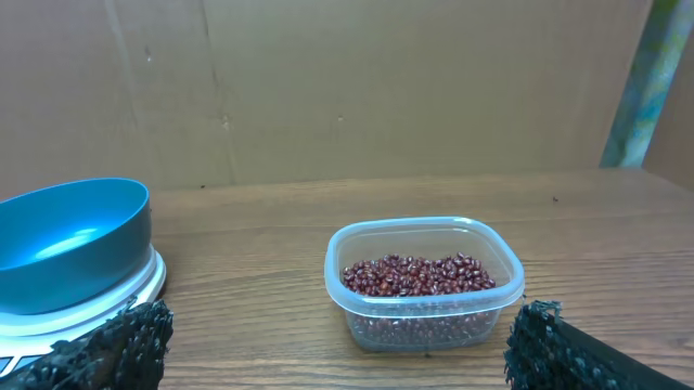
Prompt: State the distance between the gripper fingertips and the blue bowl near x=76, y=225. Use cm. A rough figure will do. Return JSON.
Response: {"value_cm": 43}

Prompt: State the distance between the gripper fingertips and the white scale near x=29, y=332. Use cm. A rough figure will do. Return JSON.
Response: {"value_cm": 34}

